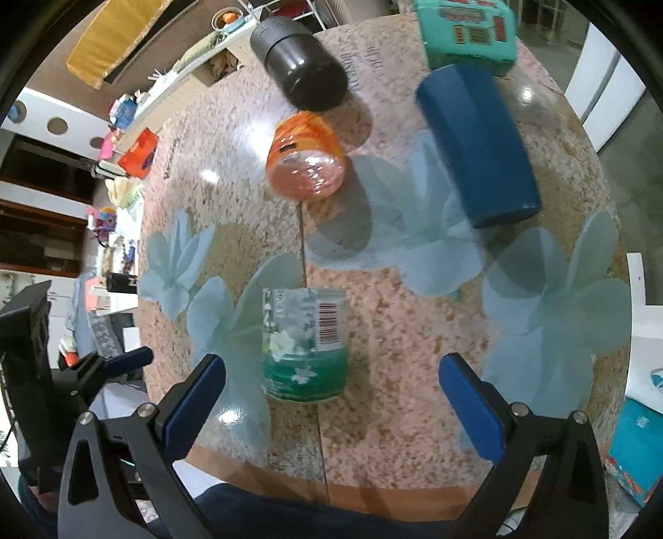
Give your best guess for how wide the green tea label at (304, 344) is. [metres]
About 0.056m.
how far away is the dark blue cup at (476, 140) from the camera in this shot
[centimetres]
12.5cm.
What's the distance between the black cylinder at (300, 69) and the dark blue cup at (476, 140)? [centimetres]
It's about 17.0cm.
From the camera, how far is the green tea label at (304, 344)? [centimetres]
15.2cm from the camera.
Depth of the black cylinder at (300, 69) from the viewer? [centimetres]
Approximately 17.4cm.
